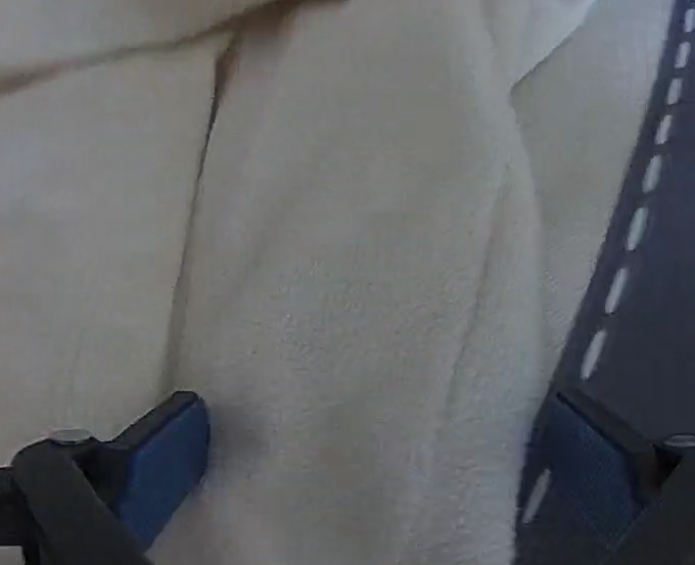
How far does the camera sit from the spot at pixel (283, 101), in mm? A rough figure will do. 196 mm
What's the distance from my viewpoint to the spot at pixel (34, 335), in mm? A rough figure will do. 180 mm
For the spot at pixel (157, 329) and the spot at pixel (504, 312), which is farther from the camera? The spot at pixel (157, 329)
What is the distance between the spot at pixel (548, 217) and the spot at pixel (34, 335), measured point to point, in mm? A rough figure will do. 130 mm
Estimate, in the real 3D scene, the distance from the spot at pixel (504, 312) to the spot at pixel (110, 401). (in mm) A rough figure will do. 85 mm
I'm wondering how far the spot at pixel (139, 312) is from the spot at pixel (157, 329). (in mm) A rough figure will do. 8 mm
